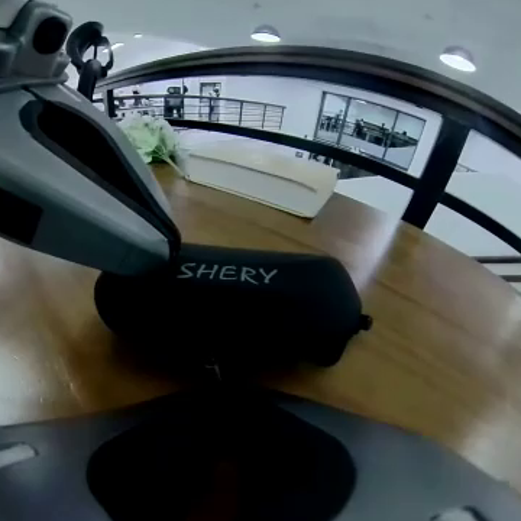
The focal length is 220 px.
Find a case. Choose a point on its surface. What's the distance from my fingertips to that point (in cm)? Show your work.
Where the fingertips would meet: pixel (220, 383), depth ~ 10.7 cm
Case: pixel (239, 306), depth ~ 10.9 cm
Ahead = object depth - fingertip depth = 10.9 - 10.7 = 0.2 cm
Right of the fingertips ~ 1.0 cm
Down from the fingertips ~ -4.0 cm
Straight-line distance = sqrt(ahead**2 + right**2 + down**2) = sqrt(0.2**2 + 1.0**2 + (-4.0)**2) = 4.1 cm
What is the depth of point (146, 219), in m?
0.08
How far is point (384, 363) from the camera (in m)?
0.13
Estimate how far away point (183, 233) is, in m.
0.23
